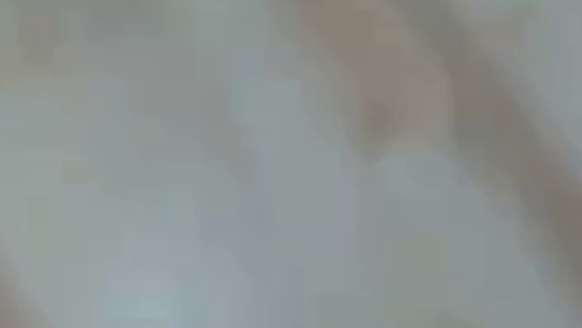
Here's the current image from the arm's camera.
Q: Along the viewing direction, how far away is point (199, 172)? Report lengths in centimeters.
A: Judging by eye, point (199, 172) is 23.7 cm from the camera.
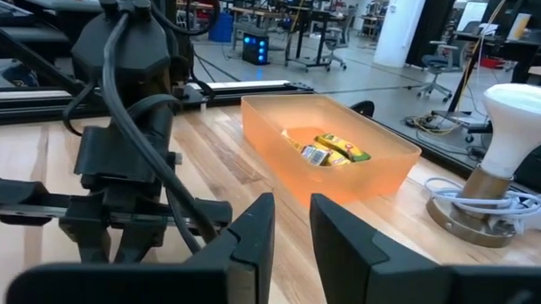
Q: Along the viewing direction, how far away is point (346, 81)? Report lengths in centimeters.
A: Judging by eye, point (346, 81) is 476.7 cm from the camera.
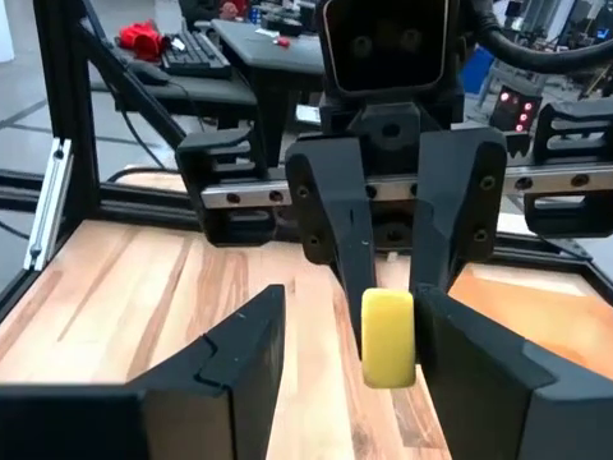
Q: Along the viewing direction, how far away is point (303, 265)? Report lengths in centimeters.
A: Judging by eye, point (303, 265) is 54.0 cm from the camera.
